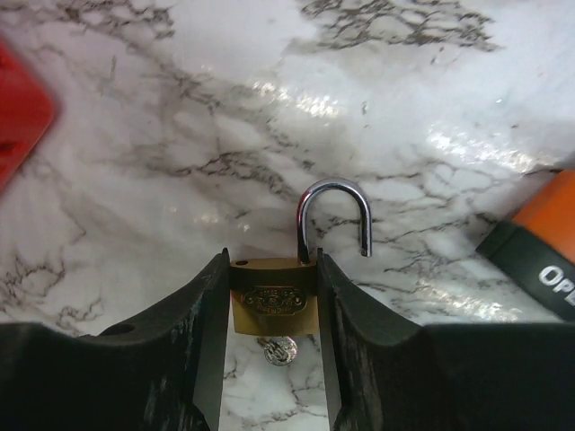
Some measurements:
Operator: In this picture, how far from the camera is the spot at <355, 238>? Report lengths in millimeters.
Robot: about 147 mm
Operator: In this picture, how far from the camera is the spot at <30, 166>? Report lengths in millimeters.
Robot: about 171 mm
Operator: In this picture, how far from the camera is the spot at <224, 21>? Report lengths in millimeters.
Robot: about 139 mm
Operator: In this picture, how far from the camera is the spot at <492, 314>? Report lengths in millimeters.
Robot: about 143 mm
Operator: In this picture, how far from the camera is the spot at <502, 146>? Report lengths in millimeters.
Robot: about 129 mm
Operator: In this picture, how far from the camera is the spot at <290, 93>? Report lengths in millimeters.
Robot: about 140 mm
